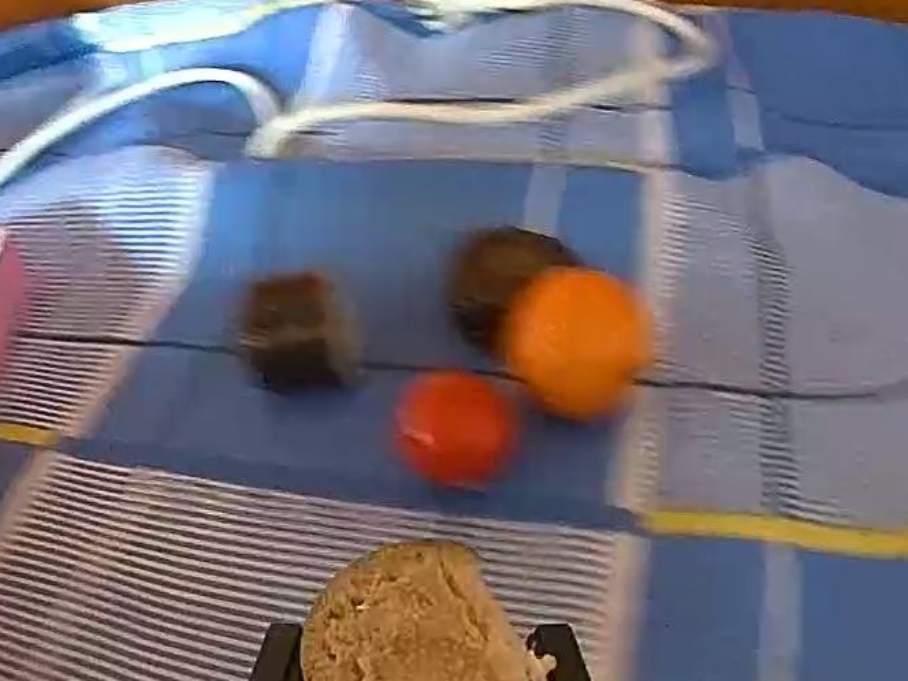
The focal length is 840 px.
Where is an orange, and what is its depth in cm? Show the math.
Pixel: (575, 328)
Endpoints: (516, 298), (632, 380)
Span in the image = √((632 − 516)² + (380 − 298)²) = 142 px
Actual span ≈ 3.5 cm
Distance = focal length × actual span ÷ span in the image = 840 × 3.5 ÷ 142 = 20.7 cm
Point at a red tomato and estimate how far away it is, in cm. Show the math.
Pixel: (453, 421)
Endpoints: (395, 429), (514, 429)
Span in the image = 514 − 395 = 119 px
Actual span ≈ 2.9 cm
Distance = focal length × actual span ÷ span in the image = 840 × 2.9 ÷ 119 = 20.5 cm
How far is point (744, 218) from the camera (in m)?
0.258
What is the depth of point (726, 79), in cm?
30.6
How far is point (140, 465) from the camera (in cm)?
23.5
